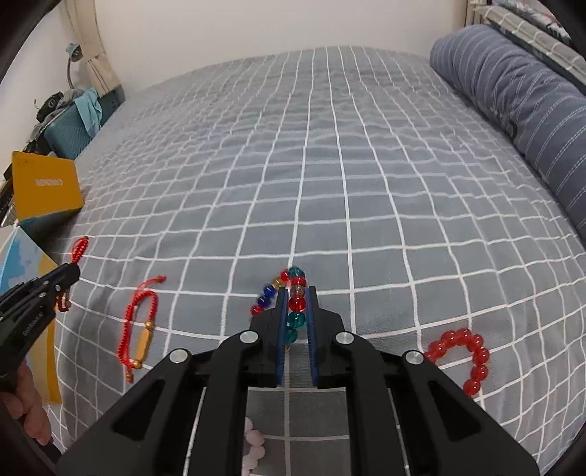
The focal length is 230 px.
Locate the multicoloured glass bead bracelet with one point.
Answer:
(296, 304)

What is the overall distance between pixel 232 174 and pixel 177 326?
0.666ft

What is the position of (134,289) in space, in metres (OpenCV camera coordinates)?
(-0.168, 0.052, 0.182)

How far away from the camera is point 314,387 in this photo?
0.411 ft

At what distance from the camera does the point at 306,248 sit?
195 millimetres

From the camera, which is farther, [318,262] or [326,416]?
[318,262]

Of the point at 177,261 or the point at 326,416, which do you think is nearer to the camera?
the point at 326,416

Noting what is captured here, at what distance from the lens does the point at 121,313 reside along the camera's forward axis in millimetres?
165

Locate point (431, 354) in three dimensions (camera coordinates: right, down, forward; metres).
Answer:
(0.094, 0.082, 0.124)

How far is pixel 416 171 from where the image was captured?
254 mm

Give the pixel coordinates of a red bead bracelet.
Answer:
[463, 353]

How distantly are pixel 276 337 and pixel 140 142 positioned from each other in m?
0.644

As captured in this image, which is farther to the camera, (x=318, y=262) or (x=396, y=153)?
(x=396, y=153)

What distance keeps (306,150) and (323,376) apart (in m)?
0.296

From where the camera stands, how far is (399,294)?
0.159 metres

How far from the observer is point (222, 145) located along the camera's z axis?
347 millimetres

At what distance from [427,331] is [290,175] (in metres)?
0.221

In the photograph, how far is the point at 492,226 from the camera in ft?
0.603

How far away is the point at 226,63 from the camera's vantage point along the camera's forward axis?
700mm
